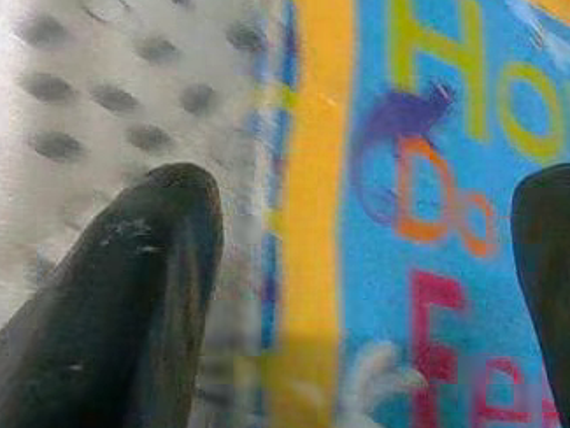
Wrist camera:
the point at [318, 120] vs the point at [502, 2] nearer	The point at [318, 120].
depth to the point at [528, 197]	10 centimeters.
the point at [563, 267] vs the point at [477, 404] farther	The point at [477, 404].
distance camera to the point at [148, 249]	7 centimeters.
